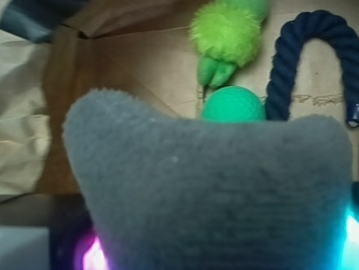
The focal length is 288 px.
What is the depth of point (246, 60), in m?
0.19
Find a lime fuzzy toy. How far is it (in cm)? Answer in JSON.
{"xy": [225, 32], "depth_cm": 17.4}
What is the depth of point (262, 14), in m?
0.19
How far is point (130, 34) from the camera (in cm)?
21.6
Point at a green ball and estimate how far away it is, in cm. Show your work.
Position in the image: (232, 107)
Endpoints: (205, 104), (262, 104)
Size in pixels = 262 − 205 = 57 px
True size ≈ 3.6 cm
Depth = focal length × true size ÷ size in pixels = 288 × 3.6 ÷ 57 = 18.2 cm
